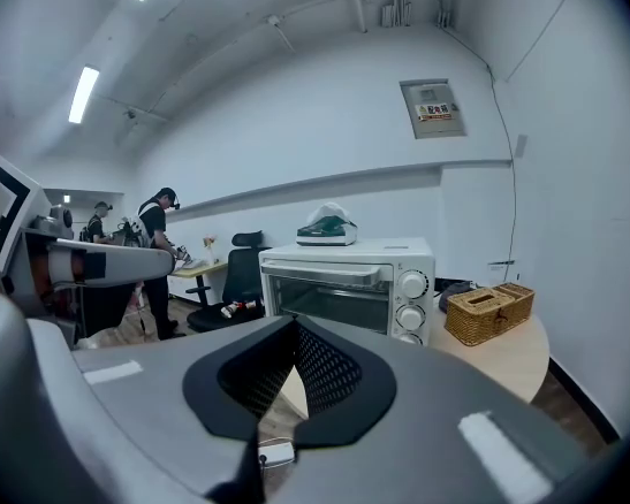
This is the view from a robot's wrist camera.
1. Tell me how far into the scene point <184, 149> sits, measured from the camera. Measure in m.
Along the camera's viewing axis, point <184, 149> is 1.69 meters out.
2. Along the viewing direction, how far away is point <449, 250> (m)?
In this image, the depth of point <449, 250> is roughly 1.18 meters.
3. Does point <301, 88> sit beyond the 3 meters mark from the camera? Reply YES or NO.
NO
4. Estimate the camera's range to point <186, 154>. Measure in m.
The photo places point <186, 154> at a depth of 1.70 meters.
